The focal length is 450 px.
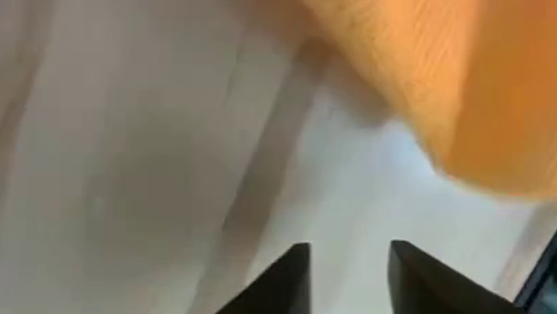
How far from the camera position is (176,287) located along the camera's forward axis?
0.326 ft

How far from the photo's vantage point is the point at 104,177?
3.46 inches

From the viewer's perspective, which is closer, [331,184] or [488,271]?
[331,184]

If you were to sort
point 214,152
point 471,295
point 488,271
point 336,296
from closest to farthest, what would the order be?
1. point 471,295
2. point 214,152
3. point 336,296
4. point 488,271

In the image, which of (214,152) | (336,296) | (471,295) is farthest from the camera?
(336,296)

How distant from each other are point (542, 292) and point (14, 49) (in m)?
0.203

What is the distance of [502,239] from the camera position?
15.5cm

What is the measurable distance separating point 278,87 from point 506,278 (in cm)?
12.8

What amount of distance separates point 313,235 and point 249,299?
0.045 meters

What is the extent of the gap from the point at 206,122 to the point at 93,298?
0.139 feet

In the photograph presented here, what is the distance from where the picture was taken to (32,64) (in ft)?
0.250

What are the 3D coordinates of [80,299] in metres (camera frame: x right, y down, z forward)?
(-0.039, 0.029, 0.090)

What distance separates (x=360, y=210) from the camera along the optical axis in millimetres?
120

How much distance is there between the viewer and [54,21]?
7.5 centimetres

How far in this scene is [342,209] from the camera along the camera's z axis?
0.117m

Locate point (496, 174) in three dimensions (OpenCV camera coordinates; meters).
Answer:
(0.049, 0.004, 0.098)

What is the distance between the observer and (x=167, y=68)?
0.085 metres

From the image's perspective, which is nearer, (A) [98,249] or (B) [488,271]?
(A) [98,249]

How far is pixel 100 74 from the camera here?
81 millimetres

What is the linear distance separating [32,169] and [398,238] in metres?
0.096

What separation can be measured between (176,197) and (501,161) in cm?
7.2

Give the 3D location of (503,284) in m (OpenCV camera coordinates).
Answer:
(0.088, 0.050, 0.166)
